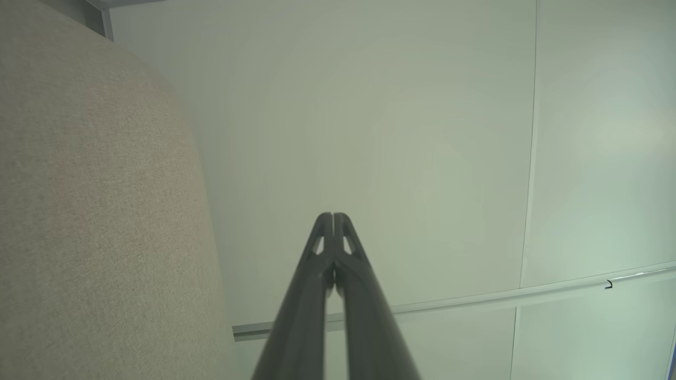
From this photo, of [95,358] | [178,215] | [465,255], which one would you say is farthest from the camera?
[465,255]

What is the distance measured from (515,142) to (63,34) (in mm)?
928

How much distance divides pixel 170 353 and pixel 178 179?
208 mm

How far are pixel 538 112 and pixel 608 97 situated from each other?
0.764 feet

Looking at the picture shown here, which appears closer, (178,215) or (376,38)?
(178,215)

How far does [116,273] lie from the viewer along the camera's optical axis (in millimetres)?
210

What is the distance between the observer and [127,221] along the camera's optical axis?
9.22 inches

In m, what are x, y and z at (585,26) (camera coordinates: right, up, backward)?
(0.703, 0.494, -0.683)

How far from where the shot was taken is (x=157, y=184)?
0.956ft

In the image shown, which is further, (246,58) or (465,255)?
(465,255)

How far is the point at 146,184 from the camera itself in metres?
0.27

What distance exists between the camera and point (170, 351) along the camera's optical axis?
0.847ft

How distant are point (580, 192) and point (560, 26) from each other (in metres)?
0.49

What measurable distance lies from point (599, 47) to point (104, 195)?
3.794 feet

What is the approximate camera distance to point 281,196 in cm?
73.6

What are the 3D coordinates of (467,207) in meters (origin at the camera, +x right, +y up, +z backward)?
(0.390, -0.020, -0.772)

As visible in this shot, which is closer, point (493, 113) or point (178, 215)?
point (178, 215)

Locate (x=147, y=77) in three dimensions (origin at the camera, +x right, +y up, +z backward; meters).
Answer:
(-0.243, 0.157, -0.322)

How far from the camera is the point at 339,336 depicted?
0.83 m

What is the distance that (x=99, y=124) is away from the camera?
222mm

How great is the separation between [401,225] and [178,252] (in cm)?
60.2

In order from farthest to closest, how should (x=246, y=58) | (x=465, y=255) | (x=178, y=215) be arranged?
(x=465, y=255) → (x=246, y=58) → (x=178, y=215)

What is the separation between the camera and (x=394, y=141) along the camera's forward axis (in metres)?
0.73
